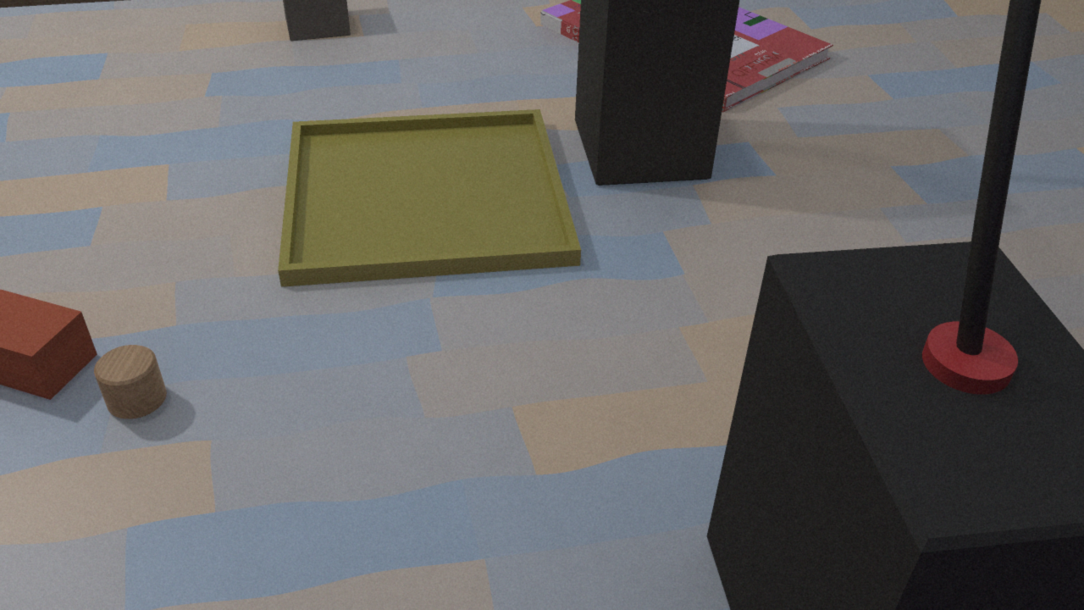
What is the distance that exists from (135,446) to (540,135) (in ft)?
0.970

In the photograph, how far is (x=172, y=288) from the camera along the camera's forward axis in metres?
0.485

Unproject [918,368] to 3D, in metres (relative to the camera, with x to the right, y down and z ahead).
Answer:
(0.097, 0.016, 0.249)

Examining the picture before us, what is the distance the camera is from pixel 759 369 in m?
0.302

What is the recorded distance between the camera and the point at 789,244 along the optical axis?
526 mm

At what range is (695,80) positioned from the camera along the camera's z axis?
0.528m

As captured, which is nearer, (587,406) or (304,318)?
(587,406)

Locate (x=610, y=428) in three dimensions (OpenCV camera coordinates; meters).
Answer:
(0.029, 0.053, 0.420)

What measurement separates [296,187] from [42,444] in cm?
20.0

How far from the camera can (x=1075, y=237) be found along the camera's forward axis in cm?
53.7

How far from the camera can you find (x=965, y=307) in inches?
9.51

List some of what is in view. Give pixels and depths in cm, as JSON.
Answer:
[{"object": "cylinder", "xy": [130, 381], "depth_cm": 40.4}]

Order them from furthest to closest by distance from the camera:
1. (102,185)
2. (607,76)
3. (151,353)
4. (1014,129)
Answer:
(102,185), (607,76), (151,353), (1014,129)

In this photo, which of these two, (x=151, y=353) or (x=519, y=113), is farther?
(x=519, y=113)

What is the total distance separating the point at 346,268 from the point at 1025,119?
1.496 feet

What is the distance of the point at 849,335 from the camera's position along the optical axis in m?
0.258

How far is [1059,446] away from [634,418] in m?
0.212

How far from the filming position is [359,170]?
22.30 inches
